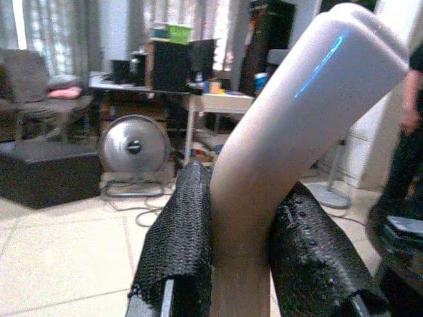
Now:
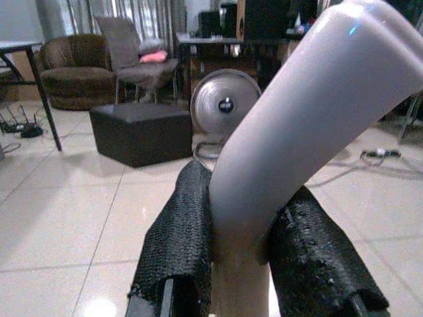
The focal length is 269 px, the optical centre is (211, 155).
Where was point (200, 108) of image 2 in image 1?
[109, 149]
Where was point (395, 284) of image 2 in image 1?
hidden
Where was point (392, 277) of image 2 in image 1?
hidden
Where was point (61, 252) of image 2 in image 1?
out of view
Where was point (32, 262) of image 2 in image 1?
out of view
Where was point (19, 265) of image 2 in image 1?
out of view
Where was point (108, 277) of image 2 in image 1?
out of view
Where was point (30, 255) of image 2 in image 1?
out of view
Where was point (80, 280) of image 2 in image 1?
out of view
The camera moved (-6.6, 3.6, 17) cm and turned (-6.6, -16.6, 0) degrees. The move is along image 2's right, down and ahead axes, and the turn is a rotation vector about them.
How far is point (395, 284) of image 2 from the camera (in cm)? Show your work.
Same point in image 1: hidden, so can't triangulate
Depth: about 84.9 cm
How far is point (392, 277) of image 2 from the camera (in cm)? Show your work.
Same point in image 1: hidden, so can't triangulate
Depth: about 86.7 cm
